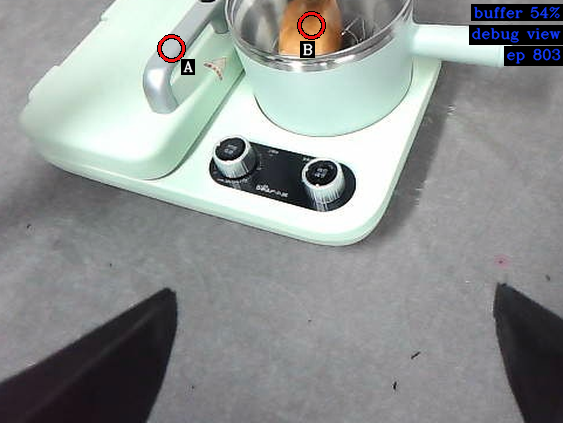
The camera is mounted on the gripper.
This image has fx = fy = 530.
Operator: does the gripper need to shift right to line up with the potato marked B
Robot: No
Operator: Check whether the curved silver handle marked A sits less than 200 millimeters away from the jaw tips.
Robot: No
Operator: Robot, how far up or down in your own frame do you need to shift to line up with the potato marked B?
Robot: I'd say 32 millimeters up.
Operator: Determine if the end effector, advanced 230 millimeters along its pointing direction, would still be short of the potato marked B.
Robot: Yes
